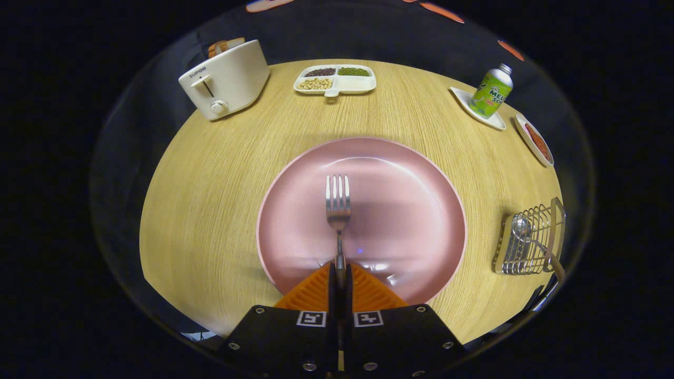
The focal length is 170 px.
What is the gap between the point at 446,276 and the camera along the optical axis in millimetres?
132

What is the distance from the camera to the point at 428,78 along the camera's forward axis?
0.320 m

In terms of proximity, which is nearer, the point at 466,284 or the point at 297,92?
the point at 466,284

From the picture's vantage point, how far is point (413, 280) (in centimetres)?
14.6

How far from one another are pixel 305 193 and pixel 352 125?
141 mm

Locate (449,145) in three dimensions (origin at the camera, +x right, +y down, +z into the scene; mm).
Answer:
(167, -91, 218)

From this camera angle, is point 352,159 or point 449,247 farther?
point 352,159

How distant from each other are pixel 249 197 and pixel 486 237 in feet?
1.039

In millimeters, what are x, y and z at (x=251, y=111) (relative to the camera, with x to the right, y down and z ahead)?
(-178, -191, 266)

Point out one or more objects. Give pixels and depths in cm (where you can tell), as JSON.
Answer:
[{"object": "cream toaster", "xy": [226, 79]}, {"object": "small dish", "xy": [534, 139]}, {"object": "steel fork", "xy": [338, 210], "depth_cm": 16.4}, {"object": "pink plate", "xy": [421, 210], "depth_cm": 17.5}, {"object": "round wooden table", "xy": [210, 200], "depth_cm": 19.8}, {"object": "wire cutlery holder", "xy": [532, 242]}]

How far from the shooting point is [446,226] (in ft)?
0.529

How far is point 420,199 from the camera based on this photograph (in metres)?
0.180

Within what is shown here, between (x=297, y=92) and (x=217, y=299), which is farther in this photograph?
(x=297, y=92)

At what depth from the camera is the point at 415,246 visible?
0.162 meters

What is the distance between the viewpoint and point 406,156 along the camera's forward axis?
0.602ft

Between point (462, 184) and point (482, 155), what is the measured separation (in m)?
0.099

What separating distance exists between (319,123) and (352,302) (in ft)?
0.843

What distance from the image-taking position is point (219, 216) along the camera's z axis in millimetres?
189
